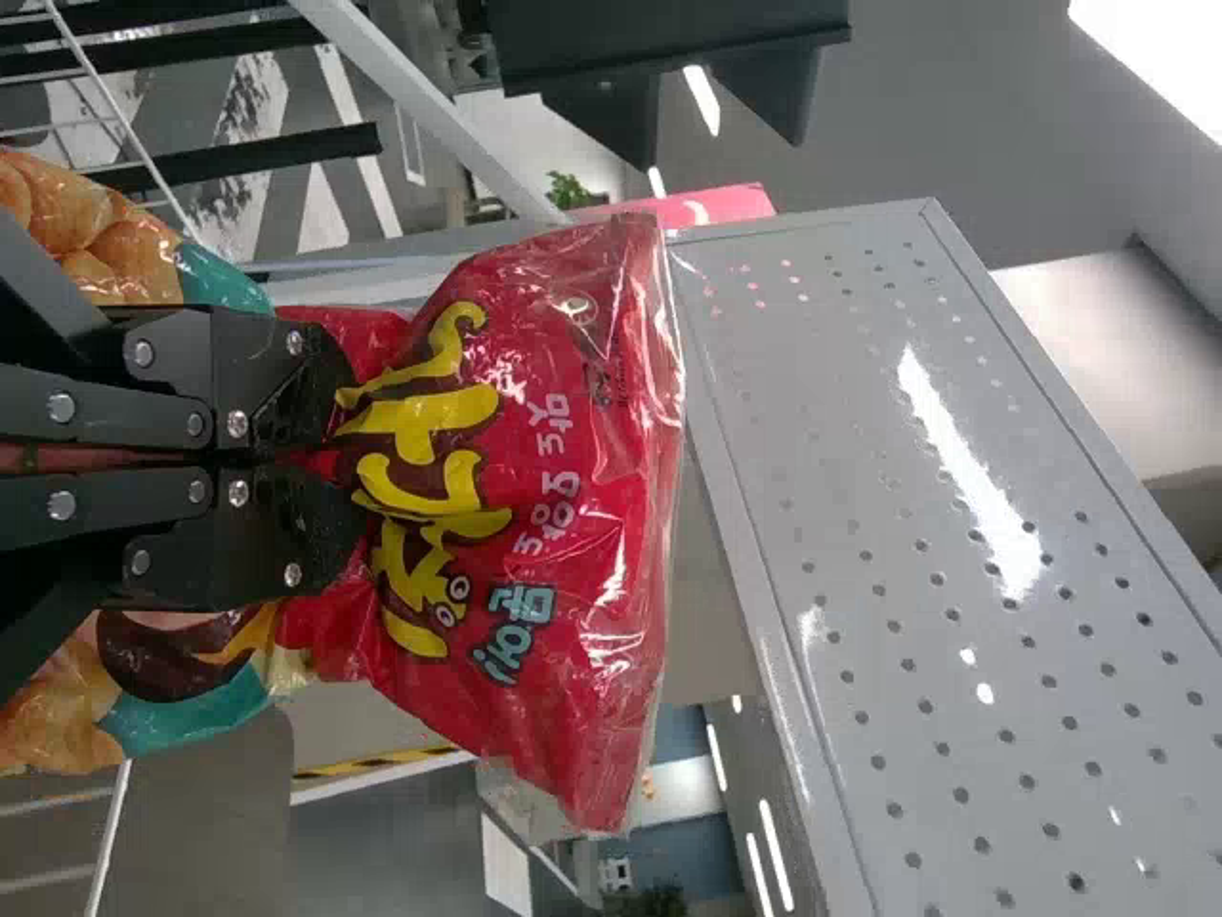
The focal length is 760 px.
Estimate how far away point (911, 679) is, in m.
0.288
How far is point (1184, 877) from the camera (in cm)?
24.6
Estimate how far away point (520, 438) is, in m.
0.166
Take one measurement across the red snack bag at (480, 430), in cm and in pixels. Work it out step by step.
True span ≈ 12.7 cm
Opposite edges: (477, 754), (483, 255)
Span in pixels = sqrt((483 - 477)^2 + (754 - 255)^2) = 499 px
